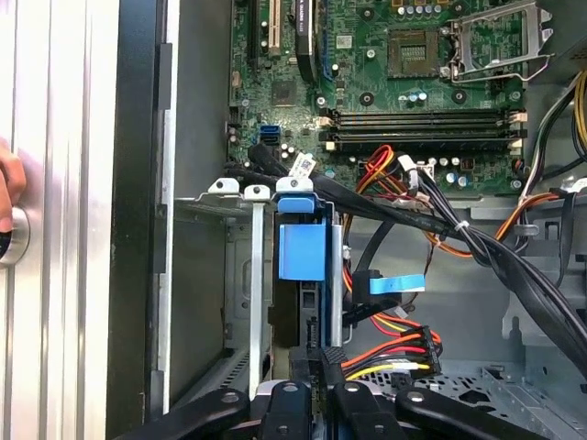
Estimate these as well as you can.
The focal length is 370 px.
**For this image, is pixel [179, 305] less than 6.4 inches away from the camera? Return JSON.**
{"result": false}

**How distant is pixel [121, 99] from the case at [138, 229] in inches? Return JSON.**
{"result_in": 2.4}

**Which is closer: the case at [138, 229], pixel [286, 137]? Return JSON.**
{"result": "case at [138, 229]"}

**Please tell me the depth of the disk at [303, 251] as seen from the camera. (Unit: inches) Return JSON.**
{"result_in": 6.6}

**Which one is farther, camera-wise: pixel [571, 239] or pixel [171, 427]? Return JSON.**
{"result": "pixel [571, 239]"}

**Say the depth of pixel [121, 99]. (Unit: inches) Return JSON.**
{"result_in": 6.5}

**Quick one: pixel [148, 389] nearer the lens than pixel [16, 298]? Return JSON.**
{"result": true}

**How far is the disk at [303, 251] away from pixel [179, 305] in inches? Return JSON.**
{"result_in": 3.9}

